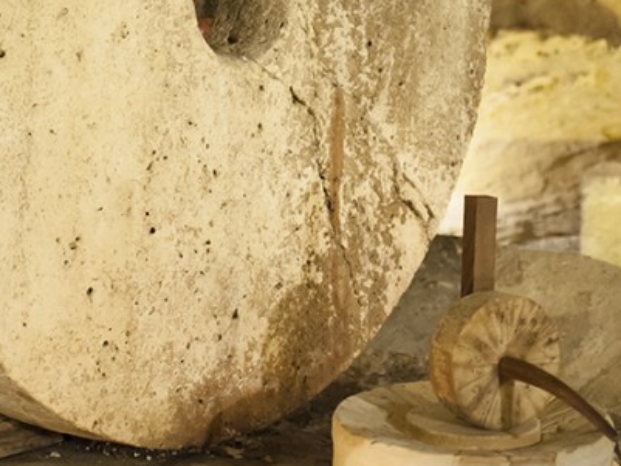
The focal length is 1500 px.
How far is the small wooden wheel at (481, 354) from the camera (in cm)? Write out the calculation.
Endpoints: (494, 290), (494, 431)
Actual size: about 28.9 cm
Size in the image = 431 - 290 = 141 px
Distance = focal length * actual size / size in the image = 1500 * 28.9 / 141 = 307.4 cm
